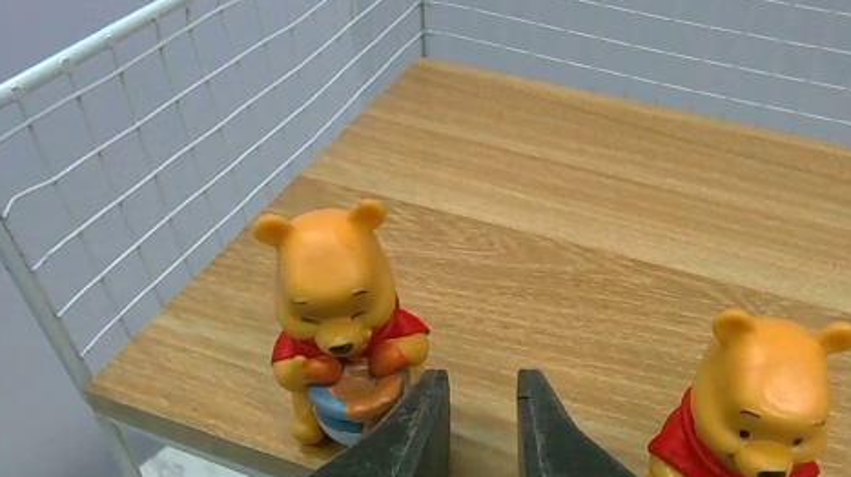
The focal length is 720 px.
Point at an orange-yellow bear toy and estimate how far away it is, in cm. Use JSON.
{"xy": [744, 441], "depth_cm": 11.9}
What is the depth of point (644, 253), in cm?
20.9
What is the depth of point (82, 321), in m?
0.164
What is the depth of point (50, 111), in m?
0.139
